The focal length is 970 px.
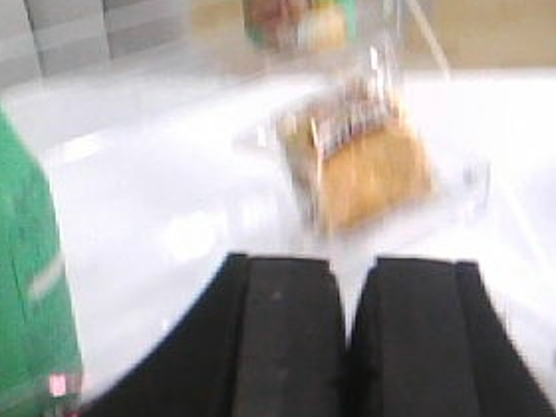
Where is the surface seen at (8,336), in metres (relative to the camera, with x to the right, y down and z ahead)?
(-0.110, 0.052, 0.421)

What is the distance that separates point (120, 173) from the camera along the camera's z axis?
0.832 m

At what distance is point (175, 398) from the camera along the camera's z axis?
88mm

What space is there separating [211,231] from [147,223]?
53 millimetres

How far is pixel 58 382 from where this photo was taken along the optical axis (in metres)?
0.439

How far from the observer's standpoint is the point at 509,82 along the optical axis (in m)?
0.919

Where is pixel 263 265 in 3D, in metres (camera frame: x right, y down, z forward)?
(-0.002, 0.006, 0.113)

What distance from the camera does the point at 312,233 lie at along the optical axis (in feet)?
1.759

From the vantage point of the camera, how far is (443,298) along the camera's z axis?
103 mm

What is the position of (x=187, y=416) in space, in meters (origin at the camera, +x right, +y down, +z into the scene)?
(-0.007, 0.017, 0.085)

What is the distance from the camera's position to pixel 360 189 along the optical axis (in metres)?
0.536

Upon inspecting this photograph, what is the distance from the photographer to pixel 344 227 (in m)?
0.534

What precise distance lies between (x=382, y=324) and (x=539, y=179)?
2.320ft

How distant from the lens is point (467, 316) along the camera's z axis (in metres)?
0.101

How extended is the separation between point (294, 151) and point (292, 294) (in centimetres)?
41.7
